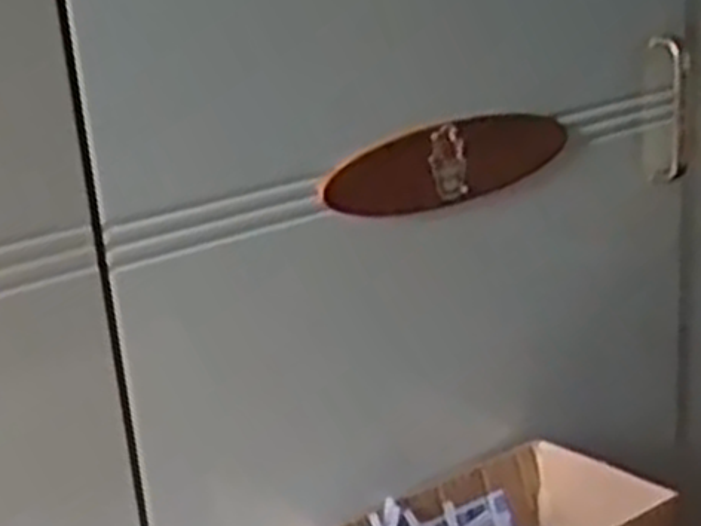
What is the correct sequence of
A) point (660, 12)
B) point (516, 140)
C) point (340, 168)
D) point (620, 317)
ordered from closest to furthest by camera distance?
1. point (340, 168)
2. point (516, 140)
3. point (660, 12)
4. point (620, 317)

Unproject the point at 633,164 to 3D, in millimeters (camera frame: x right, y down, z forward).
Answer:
(206, -72, 852)

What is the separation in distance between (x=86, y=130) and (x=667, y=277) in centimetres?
50.0

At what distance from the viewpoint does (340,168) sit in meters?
0.666

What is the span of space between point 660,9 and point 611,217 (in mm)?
155

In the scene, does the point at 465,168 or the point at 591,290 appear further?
the point at 591,290

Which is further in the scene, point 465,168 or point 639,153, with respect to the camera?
point 639,153

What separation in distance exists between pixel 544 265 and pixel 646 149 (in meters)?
0.118

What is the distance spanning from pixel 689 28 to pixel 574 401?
0.297 meters

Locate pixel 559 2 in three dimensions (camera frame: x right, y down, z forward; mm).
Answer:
(146, -181, 826)

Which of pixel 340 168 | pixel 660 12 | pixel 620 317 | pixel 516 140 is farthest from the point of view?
pixel 620 317

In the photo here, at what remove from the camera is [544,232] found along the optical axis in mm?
887

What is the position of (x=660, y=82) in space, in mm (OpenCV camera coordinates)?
(219, -128, 833)

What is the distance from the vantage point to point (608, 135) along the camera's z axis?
33.35 inches

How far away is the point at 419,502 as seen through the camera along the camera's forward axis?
75.5 centimetres

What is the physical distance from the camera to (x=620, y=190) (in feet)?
2.845

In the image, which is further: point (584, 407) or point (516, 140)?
point (584, 407)

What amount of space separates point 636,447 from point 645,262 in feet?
0.526

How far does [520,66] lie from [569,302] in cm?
18.6

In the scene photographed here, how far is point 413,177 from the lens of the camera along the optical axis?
2.300ft

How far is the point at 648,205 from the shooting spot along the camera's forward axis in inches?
34.31

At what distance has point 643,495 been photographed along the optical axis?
0.739m

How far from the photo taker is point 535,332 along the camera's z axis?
0.911m
